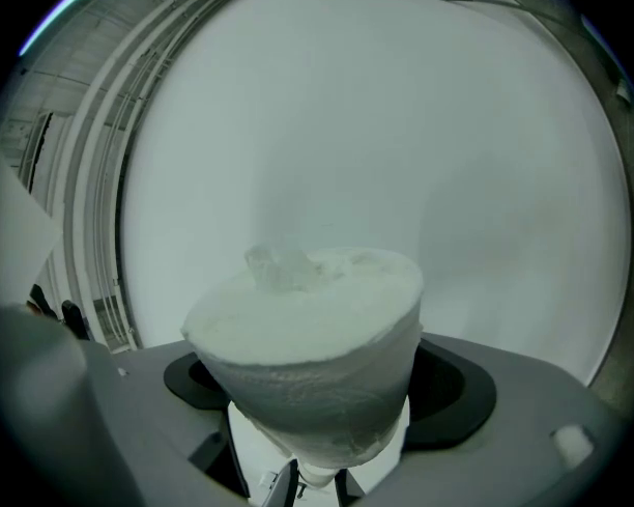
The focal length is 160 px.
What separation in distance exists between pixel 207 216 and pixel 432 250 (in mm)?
302

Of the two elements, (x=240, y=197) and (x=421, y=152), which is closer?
(x=421, y=152)

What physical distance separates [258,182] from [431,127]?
21.2cm

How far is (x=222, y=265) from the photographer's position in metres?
0.216

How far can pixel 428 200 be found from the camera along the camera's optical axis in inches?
5.39

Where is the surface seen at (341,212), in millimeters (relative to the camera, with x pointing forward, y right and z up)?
(162, 26, 44)

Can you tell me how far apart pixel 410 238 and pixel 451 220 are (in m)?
0.051

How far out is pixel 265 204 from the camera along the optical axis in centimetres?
18.1

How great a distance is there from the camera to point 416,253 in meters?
0.150

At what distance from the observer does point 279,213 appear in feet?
0.586

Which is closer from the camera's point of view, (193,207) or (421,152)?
(421,152)

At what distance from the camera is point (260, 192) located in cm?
18.0

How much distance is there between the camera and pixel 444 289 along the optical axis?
147 mm

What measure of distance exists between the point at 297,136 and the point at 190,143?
218 millimetres

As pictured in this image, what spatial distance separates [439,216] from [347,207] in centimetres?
10.0

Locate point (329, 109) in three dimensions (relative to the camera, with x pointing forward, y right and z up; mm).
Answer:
(141, 14, 165)

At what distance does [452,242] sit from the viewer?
0.137 meters

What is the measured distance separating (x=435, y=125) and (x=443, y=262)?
15.3 cm

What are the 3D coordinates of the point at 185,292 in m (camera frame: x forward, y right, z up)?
(0.258, -0.263, -0.080)

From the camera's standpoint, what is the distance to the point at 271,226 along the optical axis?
18.4cm
